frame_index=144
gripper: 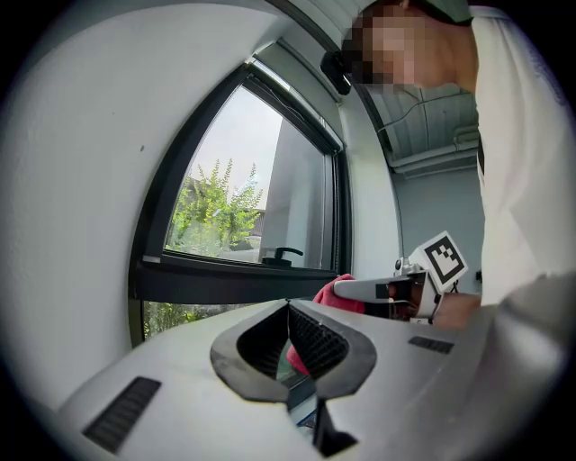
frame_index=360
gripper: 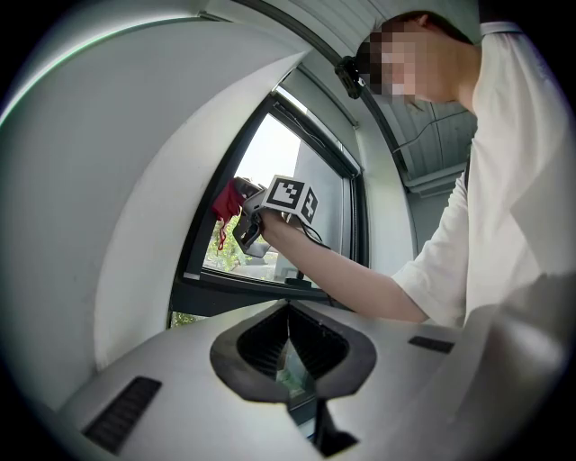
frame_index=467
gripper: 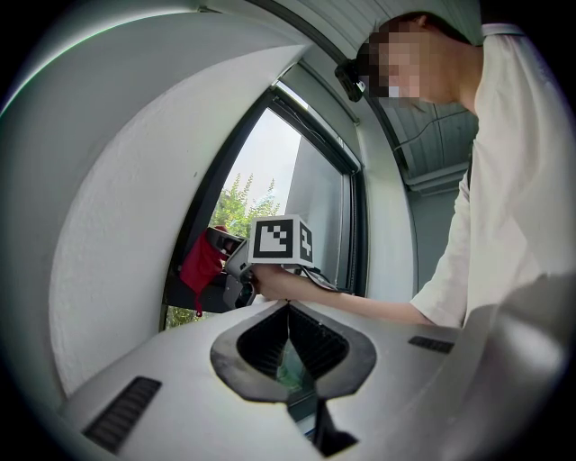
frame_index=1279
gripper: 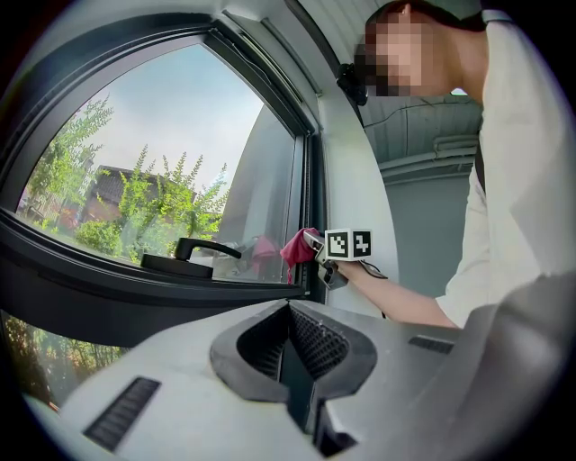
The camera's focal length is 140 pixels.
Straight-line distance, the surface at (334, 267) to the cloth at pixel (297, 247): 13.4cm.
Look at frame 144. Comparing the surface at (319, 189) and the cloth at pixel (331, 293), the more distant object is the surface at (319, 189).
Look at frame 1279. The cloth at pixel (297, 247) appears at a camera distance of 41.3cm.
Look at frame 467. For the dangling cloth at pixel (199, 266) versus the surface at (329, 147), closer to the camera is the dangling cloth at pixel (199, 266).
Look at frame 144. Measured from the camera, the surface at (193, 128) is 23.3cm away.
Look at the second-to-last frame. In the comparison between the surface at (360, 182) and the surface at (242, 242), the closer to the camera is the surface at (242, 242).
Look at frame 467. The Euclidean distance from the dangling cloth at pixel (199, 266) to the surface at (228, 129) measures 30.9cm.
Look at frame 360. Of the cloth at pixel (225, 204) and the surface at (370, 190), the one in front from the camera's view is the cloth at pixel (225, 204).
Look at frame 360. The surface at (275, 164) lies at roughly 55.1cm from the camera.
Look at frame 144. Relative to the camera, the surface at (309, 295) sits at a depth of 48.8cm.
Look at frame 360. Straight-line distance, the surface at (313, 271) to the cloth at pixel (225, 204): 23.0cm.
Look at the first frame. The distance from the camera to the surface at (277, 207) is 55.3cm.
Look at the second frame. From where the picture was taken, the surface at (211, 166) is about 23.6cm away.
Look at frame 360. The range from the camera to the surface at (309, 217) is 23.6cm.
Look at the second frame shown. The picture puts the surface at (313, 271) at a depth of 21.9cm.
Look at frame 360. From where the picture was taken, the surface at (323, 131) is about 61.1cm away.
